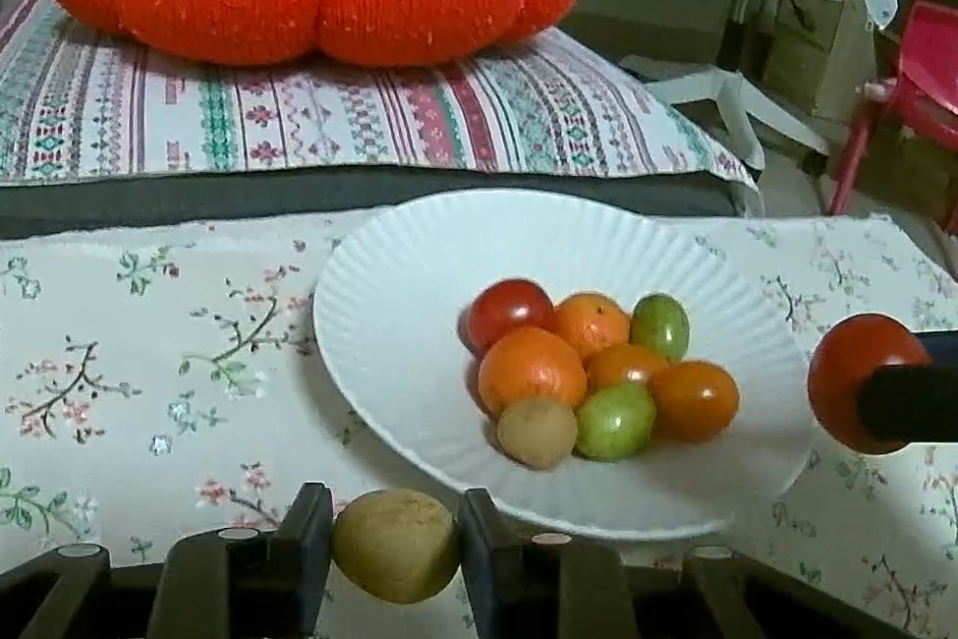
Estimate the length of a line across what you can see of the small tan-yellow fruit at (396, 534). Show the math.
Real span ~ 2.4 cm
Edges: (396, 488), (396, 605)
Span in pixels = 605 - 488 = 117 px
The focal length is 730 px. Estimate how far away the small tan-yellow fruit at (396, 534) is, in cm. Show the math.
Depth = focal length * real span / span in pixels = 730 * 2.4 / 117 = 15.0 cm
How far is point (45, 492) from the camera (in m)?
0.238
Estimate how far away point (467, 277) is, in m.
0.341
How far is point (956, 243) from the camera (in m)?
1.278
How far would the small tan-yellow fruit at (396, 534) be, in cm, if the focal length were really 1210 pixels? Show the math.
Depth = focal length * real span / span in pixels = 1210 * 2.4 / 117 = 24.8 cm
